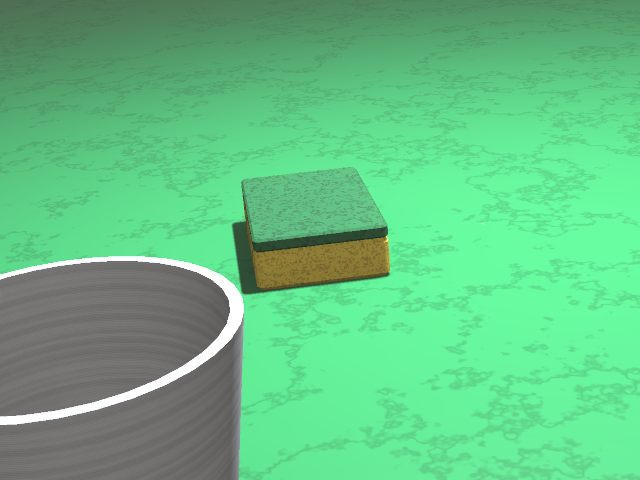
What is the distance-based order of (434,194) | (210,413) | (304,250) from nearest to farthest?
(210,413), (304,250), (434,194)

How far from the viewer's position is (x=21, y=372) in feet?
0.828

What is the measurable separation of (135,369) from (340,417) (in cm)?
10.4

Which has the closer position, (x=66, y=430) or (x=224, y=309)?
(x=66, y=430)

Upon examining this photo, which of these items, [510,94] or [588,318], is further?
[510,94]

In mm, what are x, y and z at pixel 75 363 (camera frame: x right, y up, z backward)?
(-62, -31, -258)

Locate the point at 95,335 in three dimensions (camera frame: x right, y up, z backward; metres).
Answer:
(-0.056, -0.024, -0.257)

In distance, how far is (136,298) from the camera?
25.3cm

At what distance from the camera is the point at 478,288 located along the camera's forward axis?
16.98 inches

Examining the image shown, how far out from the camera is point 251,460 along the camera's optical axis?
0.323 m

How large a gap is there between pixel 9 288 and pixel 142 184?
364 mm

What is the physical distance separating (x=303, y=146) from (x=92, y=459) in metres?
0.481

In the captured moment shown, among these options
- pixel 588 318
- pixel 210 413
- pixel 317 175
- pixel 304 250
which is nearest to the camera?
pixel 210 413

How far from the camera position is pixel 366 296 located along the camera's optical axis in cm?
43.3

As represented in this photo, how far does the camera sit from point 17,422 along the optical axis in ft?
0.597

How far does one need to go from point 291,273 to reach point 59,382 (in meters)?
0.195

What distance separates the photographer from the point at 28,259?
0.506 meters

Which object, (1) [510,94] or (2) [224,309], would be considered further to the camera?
(1) [510,94]

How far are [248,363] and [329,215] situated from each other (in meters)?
0.099

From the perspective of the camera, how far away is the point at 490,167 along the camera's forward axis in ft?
1.920

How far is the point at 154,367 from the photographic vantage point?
256 millimetres

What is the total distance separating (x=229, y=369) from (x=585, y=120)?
502 millimetres

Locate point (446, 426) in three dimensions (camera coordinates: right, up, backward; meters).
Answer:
(0.041, -0.061, -0.333)
